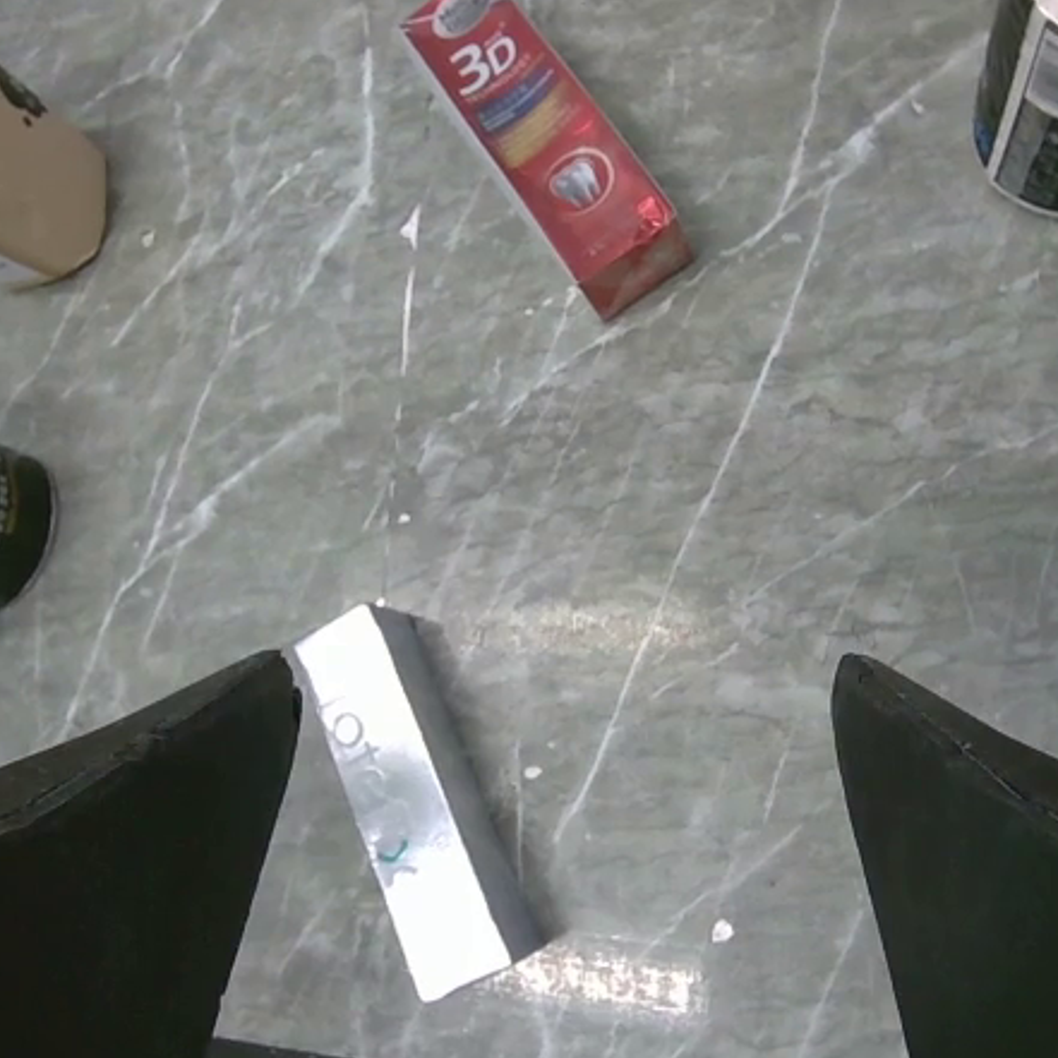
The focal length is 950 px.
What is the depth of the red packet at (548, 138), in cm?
44.3
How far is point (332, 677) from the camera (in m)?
0.425
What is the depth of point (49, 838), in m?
0.084
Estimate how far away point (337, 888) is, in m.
0.446
